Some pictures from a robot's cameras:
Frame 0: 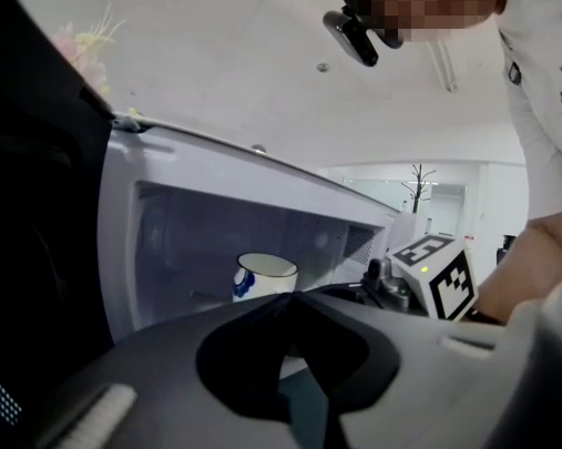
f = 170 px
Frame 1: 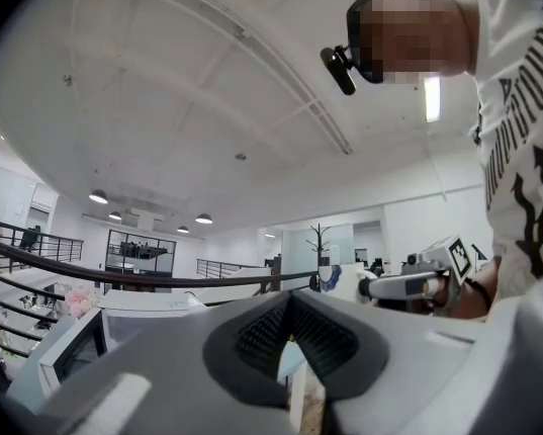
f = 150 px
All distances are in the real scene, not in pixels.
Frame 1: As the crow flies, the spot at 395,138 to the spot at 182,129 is 4.29 meters.
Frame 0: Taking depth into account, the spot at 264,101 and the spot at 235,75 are 1.05 meters apart.
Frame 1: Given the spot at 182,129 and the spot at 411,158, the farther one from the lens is the spot at 182,129.
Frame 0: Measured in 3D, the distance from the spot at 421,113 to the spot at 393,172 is 2.03 meters.
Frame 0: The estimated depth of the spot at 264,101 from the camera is 3.69 meters.
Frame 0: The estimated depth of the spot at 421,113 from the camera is 1.93 meters.
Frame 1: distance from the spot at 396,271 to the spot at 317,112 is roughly 2.93 meters
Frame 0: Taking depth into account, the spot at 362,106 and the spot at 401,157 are 1.54 meters apart.
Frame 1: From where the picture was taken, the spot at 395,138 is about 2.13 meters away.
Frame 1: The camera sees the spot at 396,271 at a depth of 1.94 meters.
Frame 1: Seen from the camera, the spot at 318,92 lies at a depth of 1.71 meters.
